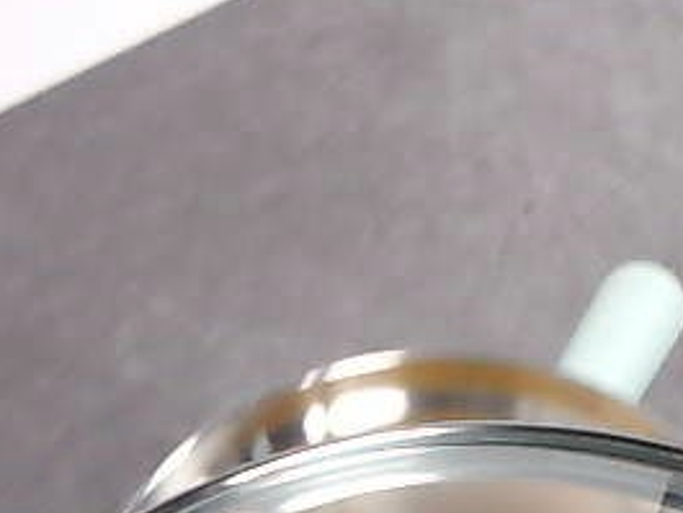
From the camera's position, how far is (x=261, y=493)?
0.582 feet

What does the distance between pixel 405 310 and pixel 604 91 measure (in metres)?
0.23

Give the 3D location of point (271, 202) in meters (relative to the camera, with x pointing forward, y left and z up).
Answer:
(0.635, 0.036, 0.028)

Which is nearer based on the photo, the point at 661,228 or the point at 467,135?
the point at 661,228

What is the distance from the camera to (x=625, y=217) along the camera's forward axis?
609mm

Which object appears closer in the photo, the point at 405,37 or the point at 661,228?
the point at 661,228

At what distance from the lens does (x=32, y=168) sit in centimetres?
66.9

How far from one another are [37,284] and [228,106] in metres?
0.18

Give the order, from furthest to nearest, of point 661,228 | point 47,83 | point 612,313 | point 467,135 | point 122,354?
point 47,83 > point 467,135 > point 661,228 > point 122,354 > point 612,313

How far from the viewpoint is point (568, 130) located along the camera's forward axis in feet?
2.23

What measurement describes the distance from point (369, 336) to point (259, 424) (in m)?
0.24

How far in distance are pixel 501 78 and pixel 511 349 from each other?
0.800ft

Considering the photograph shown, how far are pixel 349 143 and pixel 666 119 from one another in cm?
18.5

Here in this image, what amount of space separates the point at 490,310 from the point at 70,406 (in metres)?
0.19

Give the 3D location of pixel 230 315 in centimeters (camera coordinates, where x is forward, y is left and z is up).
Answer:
(56.6, 5.2, -2.8)

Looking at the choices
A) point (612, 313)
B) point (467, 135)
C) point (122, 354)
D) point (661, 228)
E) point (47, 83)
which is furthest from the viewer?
point (47, 83)

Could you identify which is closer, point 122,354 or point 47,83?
point 122,354

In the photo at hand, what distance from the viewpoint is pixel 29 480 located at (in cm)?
49.1

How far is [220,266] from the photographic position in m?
0.59

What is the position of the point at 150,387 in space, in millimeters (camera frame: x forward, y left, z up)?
(530, 83, -58)

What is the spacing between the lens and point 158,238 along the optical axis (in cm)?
61.5

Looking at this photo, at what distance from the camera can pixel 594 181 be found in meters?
0.64

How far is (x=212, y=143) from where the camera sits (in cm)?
68.2
